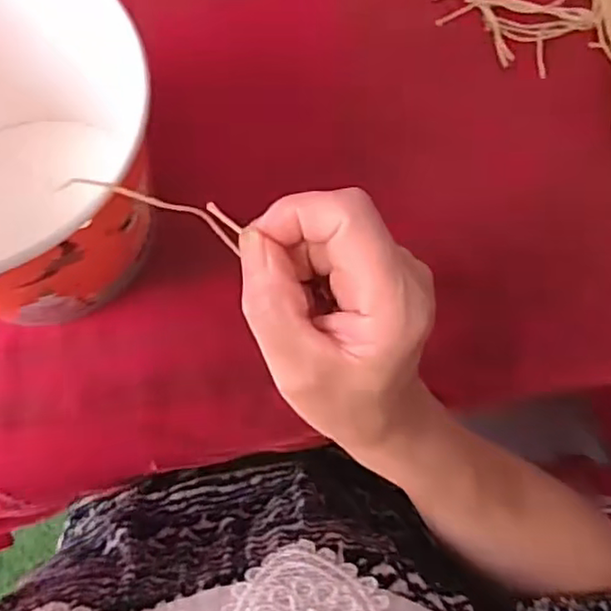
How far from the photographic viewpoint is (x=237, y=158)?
0.372 metres

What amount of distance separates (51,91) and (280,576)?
0.284 metres

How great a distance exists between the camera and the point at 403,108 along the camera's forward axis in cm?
40.1

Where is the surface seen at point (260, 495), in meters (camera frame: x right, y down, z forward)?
(-0.030, 0.127, 0.432)

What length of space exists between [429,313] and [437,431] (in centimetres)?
8.7

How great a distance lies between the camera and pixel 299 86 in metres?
0.400

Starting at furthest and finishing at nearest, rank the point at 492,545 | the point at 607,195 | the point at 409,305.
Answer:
the point at 607,195, the point at 492,545, the point at 409,305

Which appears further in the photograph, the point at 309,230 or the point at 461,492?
the point at 461,492

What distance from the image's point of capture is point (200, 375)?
0.373 meters

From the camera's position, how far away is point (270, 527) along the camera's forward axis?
34.3 centimetres

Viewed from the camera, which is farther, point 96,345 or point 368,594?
point 96,345

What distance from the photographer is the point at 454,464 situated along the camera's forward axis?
30.0cm

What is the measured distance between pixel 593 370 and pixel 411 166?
0.166 meters

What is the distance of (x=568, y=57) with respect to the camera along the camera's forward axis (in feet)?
1.440

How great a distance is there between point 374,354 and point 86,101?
24.7 cm

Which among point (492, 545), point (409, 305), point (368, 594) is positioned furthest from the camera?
point (492, 545)

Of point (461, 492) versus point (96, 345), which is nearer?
point (461, 492)

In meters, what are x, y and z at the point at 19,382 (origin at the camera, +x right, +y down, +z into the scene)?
(-0.164, 0.044, 0.368)

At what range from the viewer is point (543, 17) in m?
0.442

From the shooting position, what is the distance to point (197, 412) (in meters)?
0.371

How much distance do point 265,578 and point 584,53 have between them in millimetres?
393

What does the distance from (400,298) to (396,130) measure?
19.8 centimetres

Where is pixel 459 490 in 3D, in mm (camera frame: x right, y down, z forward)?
(72, 86, 303)
